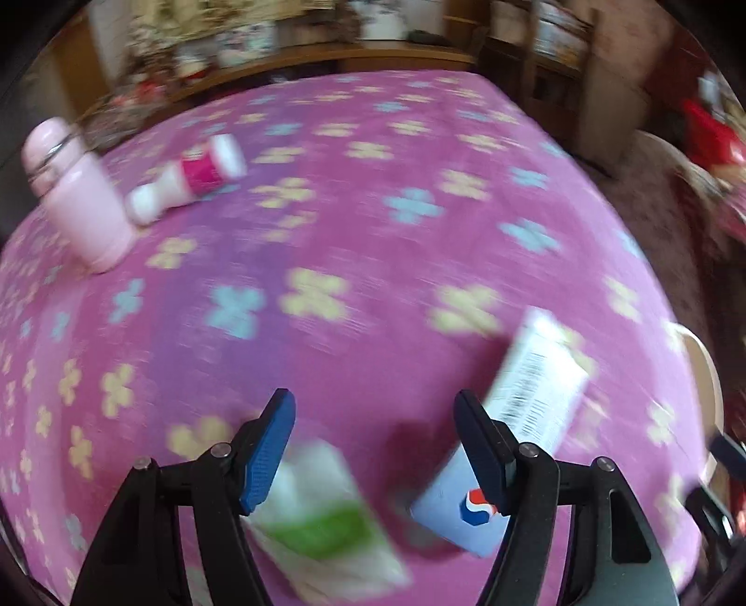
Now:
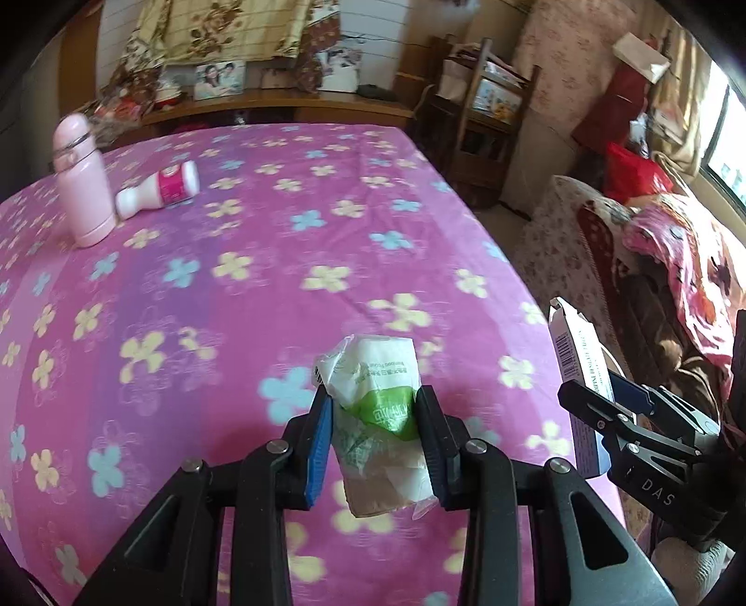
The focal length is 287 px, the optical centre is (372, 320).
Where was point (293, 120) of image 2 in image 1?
[344, 71]
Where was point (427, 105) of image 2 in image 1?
[485, 50]
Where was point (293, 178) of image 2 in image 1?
[373, 140]
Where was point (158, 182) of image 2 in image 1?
[183, 171]
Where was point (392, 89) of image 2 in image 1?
[443, 34]
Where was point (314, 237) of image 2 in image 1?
[430, 234]
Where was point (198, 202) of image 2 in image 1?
[246, 186]
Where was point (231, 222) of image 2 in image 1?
[300, 216]
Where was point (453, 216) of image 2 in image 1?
[578, 193]
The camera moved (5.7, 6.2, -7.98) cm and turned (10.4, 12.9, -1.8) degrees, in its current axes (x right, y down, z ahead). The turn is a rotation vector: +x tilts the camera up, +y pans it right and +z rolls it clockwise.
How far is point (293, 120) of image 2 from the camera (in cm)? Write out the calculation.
In image 1: (344, 71)
Lens distortion: too large to triangulate
Estimated depth ≈ 105.2 cm
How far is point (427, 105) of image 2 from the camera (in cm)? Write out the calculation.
In image 1: (485, 50)
Lens distortion: too large to triangulate
Estimated depth ≈ 123.1 cm
